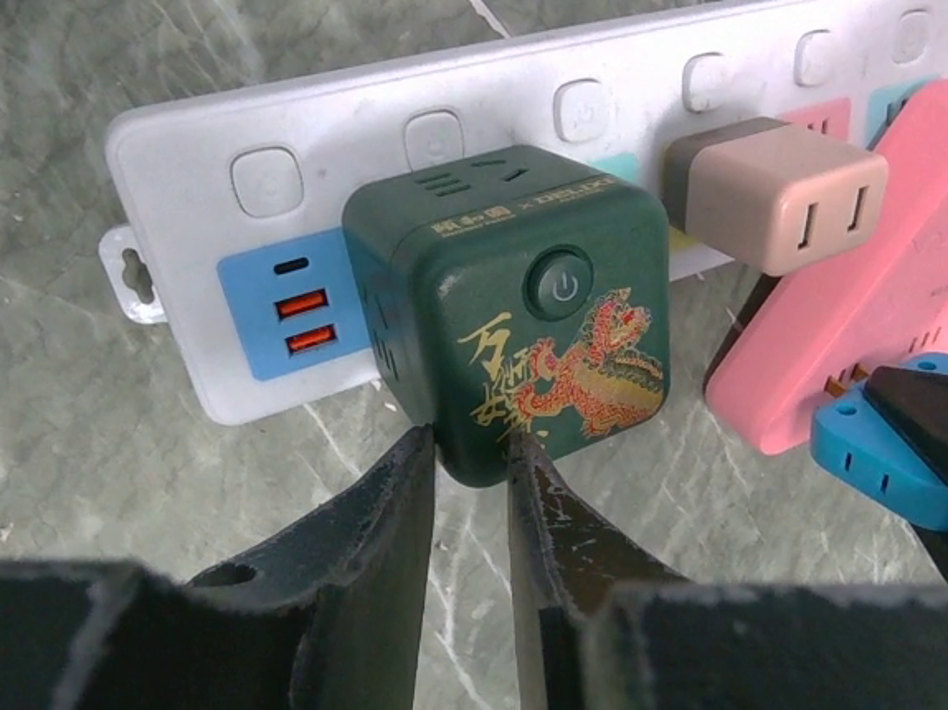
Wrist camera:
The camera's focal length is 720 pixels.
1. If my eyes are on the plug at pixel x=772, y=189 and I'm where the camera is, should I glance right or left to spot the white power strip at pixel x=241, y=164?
left
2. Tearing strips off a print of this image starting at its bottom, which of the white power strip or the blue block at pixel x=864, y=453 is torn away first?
the blue block
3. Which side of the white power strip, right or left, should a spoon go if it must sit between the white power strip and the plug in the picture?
right
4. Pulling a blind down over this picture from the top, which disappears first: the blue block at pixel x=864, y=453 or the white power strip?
the white power strip
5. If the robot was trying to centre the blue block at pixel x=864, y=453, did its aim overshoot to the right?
no
